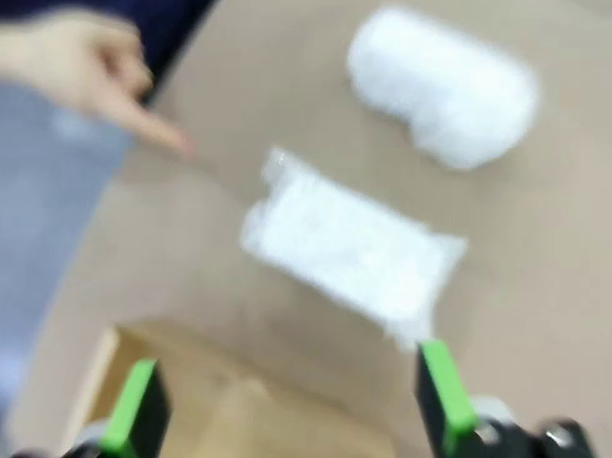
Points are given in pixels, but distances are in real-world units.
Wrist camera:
<question>Work out how far the spot at pixel (390, 429) is from the spot at pixel (20, 418).</question>
<answer>about 408 millimetres</answer>
<question>Check whether the distance from the camera to the spot at pixel (91, 169) is below 3000 millimetres. Write 1 for yes and 0 for no.</question>
<answer>1</answer>
<question>How far from the camera would you say the spot at pixel (146, 194) is?</question>
<answer>about 428 millimetres</answer>
<question>distance between the spot at pixel (146, 194) and the spot at pixel (91, 169)?</question>
<answer>about 1244 millimetres</answer>
<question>What's the z-distance of the spot at pixel (146, 218) from the camera?</question>
<answer>about 424 millimetres</answer>
<question>Estimate the camera's range to the spot at pixel (20, 418).</question>
<answer>about 415 millimetres</answer>
